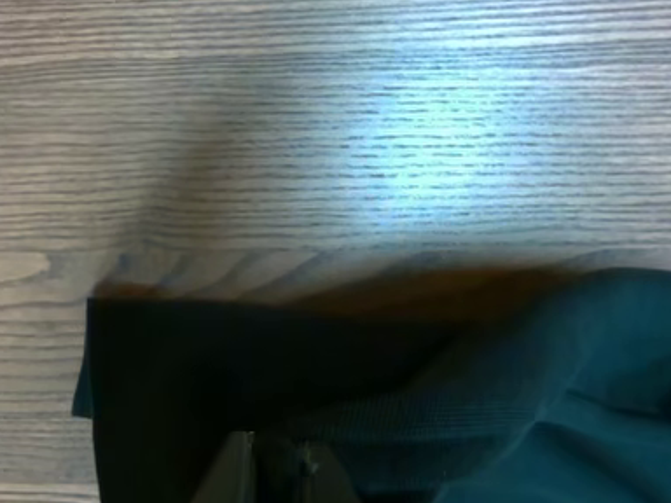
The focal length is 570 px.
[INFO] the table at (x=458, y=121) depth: 26.3 cm
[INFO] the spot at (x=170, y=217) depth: 26.4 cm
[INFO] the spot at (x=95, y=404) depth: 27.4 cm
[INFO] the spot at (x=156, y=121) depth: 25.7 cm
